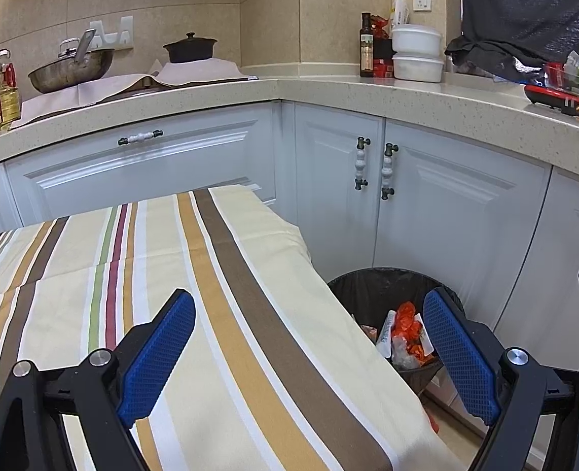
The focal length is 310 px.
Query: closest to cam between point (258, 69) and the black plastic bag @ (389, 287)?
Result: the black plastic bag @ (389, 287)
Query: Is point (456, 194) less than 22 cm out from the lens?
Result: no
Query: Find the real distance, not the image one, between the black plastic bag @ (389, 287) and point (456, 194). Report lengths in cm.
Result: 23.4 cm
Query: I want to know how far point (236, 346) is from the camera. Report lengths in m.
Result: 0.254 m
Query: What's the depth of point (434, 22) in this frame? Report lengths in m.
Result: 0.844 m
